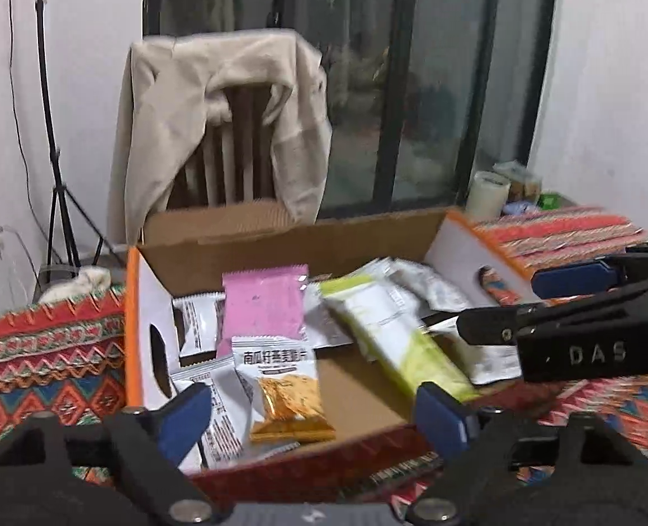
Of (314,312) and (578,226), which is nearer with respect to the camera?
(314,312)

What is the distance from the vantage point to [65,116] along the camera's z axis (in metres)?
1.213

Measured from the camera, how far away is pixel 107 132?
134.5 centimetres

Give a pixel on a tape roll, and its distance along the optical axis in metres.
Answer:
[486, 194], 2.067 metres

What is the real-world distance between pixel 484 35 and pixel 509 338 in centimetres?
234.3

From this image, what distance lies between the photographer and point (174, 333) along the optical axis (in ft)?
1.094

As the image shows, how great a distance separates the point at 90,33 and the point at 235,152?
79.6cm

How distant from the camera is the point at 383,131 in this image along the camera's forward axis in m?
2.018

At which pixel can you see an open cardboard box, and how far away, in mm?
(140, 306), 281 mm

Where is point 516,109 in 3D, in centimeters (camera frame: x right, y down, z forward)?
(123.6, -99.6, 235.5)

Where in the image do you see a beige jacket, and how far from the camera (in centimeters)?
(171, 105), 88.2 centimeters

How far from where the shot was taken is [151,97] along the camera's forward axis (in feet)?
2.804

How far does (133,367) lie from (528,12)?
274.7cm

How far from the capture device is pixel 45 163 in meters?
1.236

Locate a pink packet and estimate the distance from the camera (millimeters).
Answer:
(265, 306), 331 millimeters

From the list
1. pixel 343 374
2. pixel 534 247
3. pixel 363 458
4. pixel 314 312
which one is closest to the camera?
pixel 363 458

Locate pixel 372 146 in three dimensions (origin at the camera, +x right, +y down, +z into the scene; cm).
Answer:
(24.6, -59.9, 207.3)

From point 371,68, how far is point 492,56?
0.805m

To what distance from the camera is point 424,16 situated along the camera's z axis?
178.2cm

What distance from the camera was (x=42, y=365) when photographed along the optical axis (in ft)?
0.962

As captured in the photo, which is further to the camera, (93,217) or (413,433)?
(93,217)
